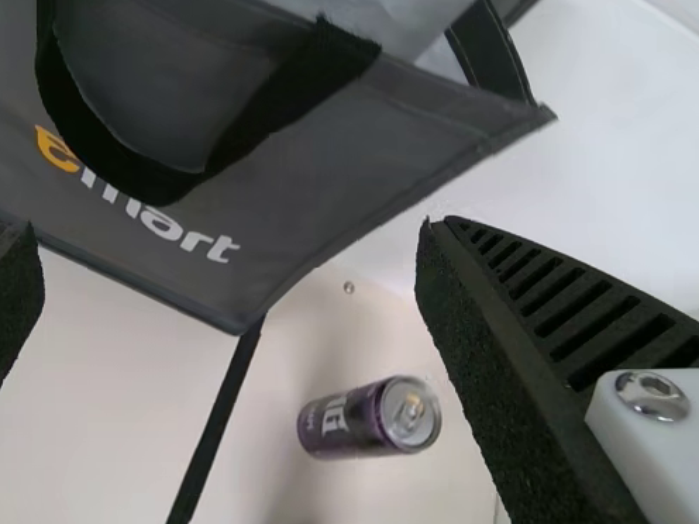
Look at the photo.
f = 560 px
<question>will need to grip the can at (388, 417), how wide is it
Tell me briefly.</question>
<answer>It's about 5.6 centimeters across.</answer>
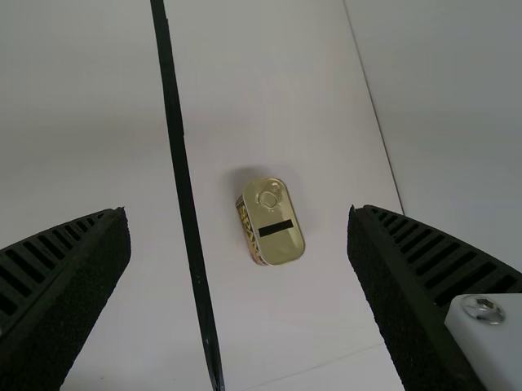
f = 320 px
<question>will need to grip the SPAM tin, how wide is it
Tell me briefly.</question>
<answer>It's about 6.3 centimeters across.</answer>
